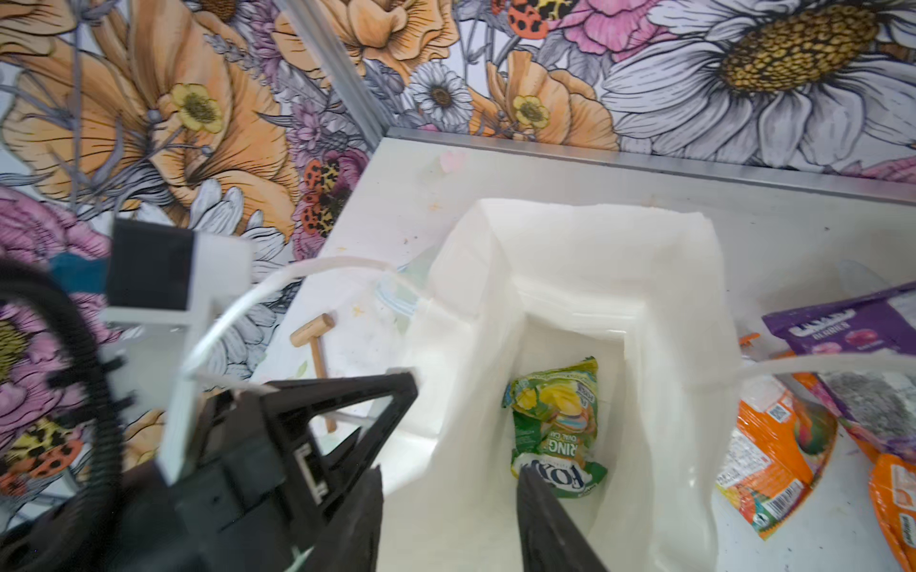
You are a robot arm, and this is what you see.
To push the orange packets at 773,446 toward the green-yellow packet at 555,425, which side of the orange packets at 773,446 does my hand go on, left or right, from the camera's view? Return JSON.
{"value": "right"}
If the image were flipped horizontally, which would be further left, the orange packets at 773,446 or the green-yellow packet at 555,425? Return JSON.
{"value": "the orange packets"}
